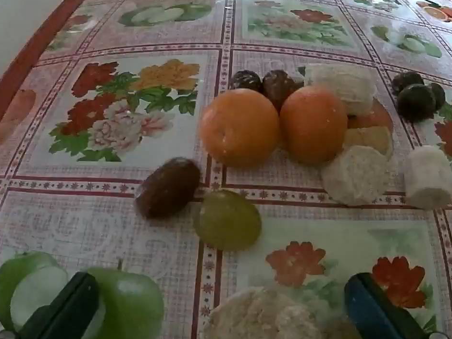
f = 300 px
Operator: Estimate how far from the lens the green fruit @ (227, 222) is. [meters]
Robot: roughly 0.109 m
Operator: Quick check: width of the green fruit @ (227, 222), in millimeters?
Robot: roughly 25 mm
